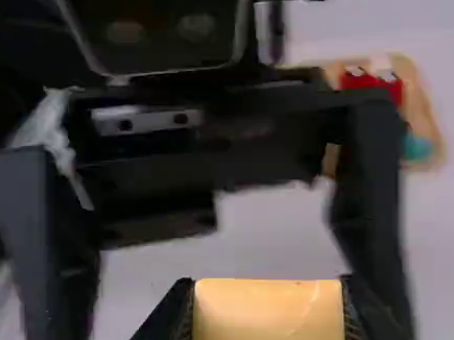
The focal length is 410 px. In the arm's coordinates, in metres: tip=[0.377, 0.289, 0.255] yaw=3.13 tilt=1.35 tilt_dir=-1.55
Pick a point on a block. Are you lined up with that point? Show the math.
Block: at (268, 339)
Where the gripper would land if lowered straight down: (272, 300)
Offset right in the picture: about 0.000 m
Offset up in the picture: about -0.012 m
Picture right, in the arm's axes = (cos(yaw), sin(yaw)) = (cos(3.13), sin(3.13)) = (-1.000, 0.012)
Picture up, in the arm's axes = (-sin(yaw), cos(yaw)) = (-0.012, -1.000)
Move = offset right * picture right + offset up * picture up = 0.000 * (-1.000, 0.012) + (-0.012) * (-0.012, -1.000) = (0.000, 0.012) m
New position = tip + move = (0.377, 0.289) + (0.000, 0.012) = (0.377, 0.301) m
Distance to move = sqrt(0.000^2 + 0.012^2) = 0.012 m
Lined up (within 0.02 m)? 0.012 < 0.02, so yes
